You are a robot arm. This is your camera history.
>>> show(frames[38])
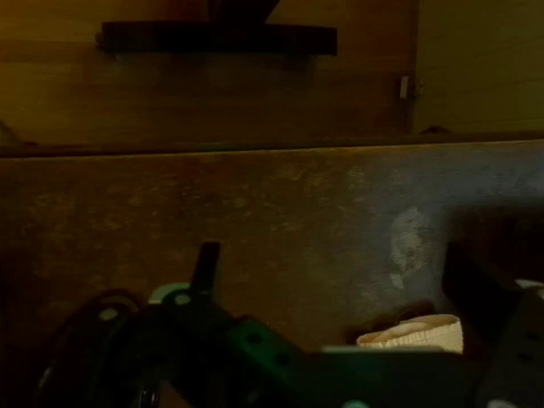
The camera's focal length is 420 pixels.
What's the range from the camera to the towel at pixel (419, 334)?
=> about 44.6 centimetres
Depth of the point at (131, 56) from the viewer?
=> about 122.9 centimetres
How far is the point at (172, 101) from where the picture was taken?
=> about 127.2 centimetres
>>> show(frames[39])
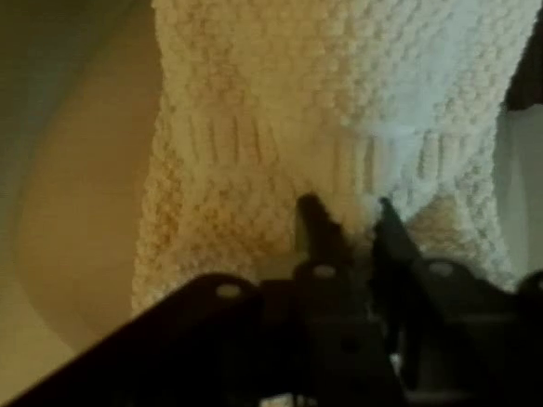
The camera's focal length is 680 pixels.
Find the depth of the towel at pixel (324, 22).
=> about 14.4 centimetres
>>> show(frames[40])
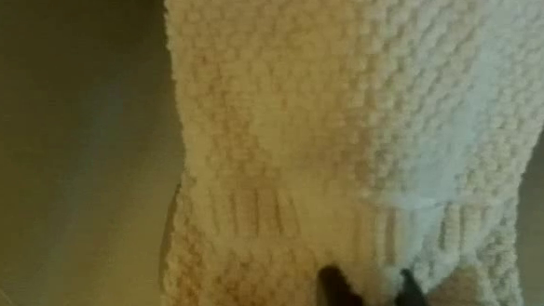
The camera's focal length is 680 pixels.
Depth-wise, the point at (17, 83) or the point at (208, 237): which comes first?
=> the point at (208, 237)
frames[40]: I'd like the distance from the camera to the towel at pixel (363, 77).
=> about 15.0 centimetres
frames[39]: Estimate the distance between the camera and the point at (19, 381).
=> about 50.6 centimetres
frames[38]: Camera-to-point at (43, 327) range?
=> about 40.2 centimetres
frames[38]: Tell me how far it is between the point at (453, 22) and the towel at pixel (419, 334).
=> about 107.6 centimetres
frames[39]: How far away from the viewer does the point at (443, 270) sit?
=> about 13.0 centimetres
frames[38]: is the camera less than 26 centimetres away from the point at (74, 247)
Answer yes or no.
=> no
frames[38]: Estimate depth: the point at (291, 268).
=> about 43.2 centimetres
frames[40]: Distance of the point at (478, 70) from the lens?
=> about 15.6 centimetres
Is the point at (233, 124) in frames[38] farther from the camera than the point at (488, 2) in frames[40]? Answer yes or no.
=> yes
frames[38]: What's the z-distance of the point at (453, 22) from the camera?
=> about 121.6 centimetres
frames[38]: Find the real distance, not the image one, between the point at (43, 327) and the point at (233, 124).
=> about 99.8 centimetres
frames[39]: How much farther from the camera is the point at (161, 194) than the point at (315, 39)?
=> about 2.7 centimetres
